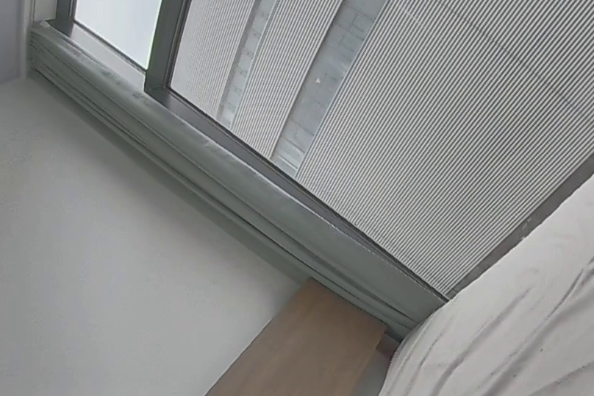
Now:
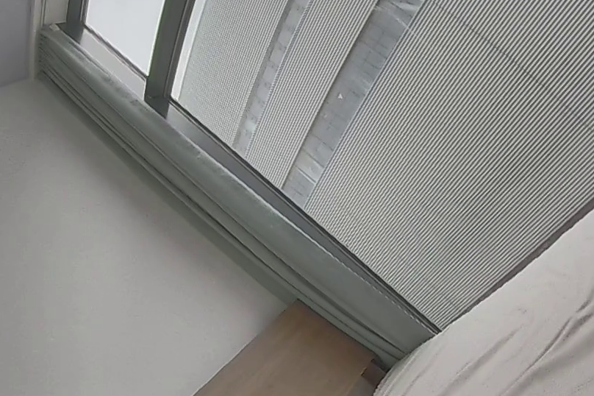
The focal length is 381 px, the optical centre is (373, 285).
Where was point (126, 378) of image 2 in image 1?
[154, 364]
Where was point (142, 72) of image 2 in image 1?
[140, 64]
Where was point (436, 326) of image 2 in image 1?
[443, 295]
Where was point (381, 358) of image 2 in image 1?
[393, 329]
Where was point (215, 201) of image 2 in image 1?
[225, 187]
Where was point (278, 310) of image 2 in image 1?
[292, 289]
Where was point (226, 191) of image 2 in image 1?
[236, 177]
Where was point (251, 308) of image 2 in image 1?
[267, 289]
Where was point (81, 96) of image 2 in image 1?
[78, 92]
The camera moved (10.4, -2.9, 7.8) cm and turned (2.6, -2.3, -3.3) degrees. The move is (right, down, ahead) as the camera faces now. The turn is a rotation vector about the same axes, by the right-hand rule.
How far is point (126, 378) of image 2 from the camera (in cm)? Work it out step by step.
Match in image 1: (154, 364)
Lens distortion: too large to triangulate
Depth by eye ≈ 107.5 cm
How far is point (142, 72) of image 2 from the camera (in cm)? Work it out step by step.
Match in image 1: (140, 64)
Lens distortion: too large to triangulate
Depth by eye ≈ 155.3 cm
